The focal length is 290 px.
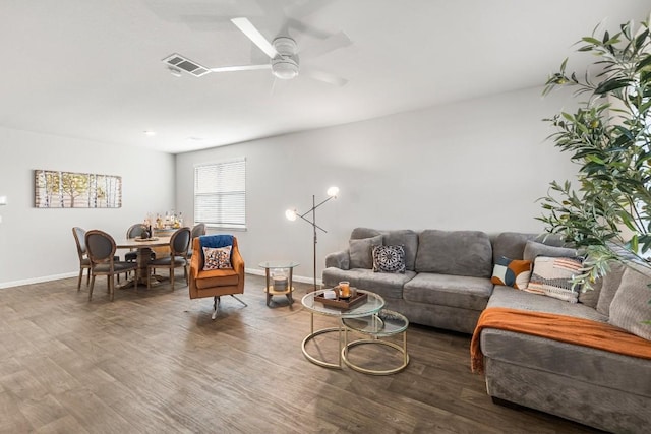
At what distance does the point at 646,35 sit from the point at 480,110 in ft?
9.16

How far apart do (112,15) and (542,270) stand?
4090 mm

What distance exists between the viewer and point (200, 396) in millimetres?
2020

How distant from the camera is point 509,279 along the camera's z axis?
117 inches

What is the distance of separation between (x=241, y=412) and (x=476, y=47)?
130 inches

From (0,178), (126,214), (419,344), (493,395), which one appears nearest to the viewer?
(493,395)

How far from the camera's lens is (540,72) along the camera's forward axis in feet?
9.79

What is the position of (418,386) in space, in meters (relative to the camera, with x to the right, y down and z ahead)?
(0.67, 1.22, 2.11)

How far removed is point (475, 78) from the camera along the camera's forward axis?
10.2ft

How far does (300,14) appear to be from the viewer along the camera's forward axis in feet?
6.70

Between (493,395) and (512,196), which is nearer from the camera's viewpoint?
(493,395)

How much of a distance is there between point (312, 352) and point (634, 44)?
2.71 metres

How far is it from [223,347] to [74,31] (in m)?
2.84

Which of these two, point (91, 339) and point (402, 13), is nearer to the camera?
point (402, 13)

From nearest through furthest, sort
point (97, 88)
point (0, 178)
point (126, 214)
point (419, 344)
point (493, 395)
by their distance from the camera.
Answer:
point (493, 395), point (419, 344), point (97, 88), point (0, 178), point (126, 214)

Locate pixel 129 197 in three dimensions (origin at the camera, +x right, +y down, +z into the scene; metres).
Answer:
(-4.15, -0.41, 6.21)

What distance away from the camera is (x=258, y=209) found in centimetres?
561

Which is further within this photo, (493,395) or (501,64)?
(501,64)

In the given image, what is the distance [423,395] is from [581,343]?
1.00m

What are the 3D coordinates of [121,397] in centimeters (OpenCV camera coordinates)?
(-140, 124, 201)

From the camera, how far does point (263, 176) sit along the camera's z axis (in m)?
5.52

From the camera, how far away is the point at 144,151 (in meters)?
6.43

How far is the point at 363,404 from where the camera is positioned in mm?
1924
